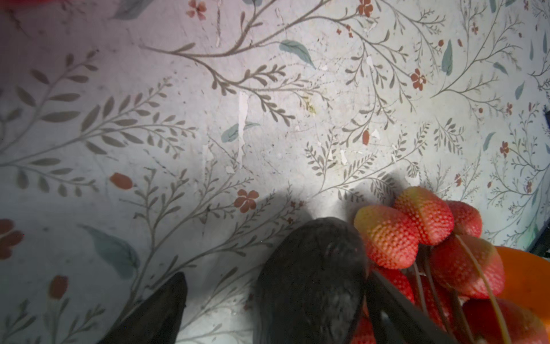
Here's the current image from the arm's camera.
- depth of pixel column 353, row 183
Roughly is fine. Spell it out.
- fourteen centimetres
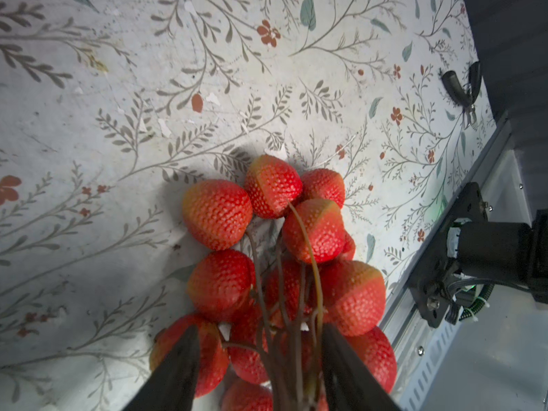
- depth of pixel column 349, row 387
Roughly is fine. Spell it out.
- seven centimetres
